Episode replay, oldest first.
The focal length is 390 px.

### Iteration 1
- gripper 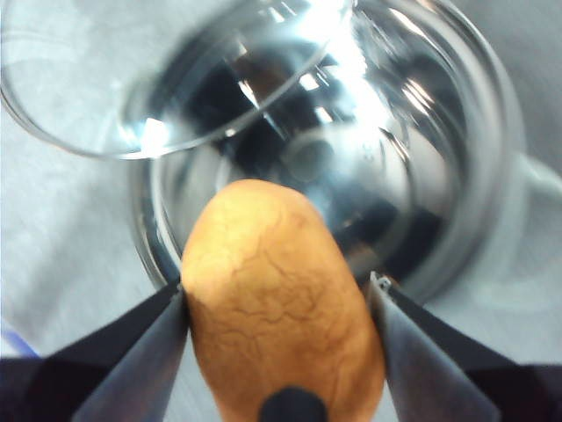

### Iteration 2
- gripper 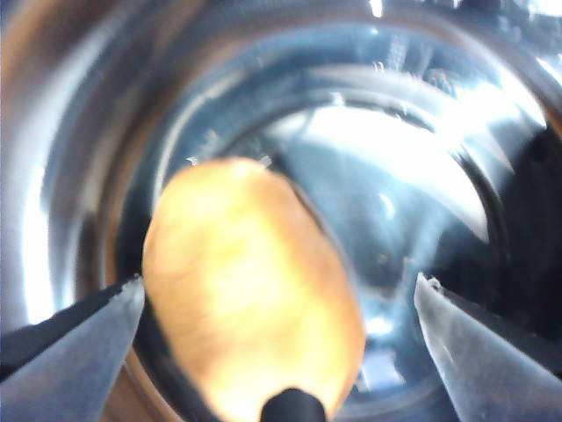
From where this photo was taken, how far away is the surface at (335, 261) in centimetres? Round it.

11cm

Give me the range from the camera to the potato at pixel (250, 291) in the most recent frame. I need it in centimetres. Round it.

10cm

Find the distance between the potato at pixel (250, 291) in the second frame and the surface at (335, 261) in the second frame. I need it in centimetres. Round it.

3cm

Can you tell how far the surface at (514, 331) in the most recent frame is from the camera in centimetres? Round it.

9cm

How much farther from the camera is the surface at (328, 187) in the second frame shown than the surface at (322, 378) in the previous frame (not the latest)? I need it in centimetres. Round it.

9cm

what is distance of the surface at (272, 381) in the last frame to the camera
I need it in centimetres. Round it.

10cm

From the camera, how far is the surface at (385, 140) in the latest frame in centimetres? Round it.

18cm

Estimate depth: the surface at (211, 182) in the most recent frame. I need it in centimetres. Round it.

11cm

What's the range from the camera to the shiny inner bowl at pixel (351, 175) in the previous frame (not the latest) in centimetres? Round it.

34cm

